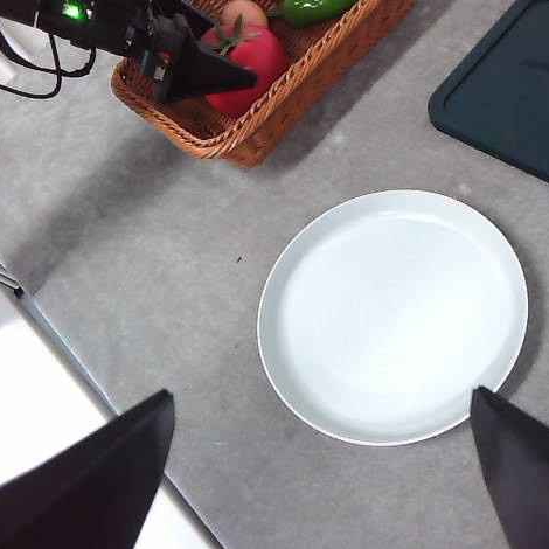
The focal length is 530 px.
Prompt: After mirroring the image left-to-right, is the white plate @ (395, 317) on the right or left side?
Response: Left.

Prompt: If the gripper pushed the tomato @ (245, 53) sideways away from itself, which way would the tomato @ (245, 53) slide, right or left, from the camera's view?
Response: Left.

